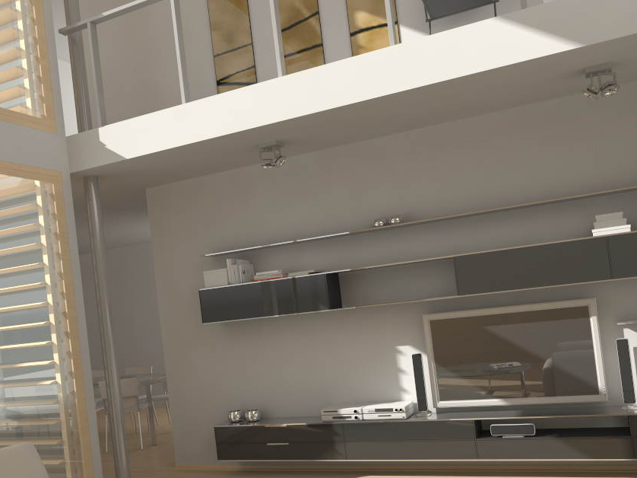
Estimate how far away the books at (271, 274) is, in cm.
574.2
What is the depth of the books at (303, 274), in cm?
562.9
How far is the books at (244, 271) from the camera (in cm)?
588.6
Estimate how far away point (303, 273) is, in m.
5.612
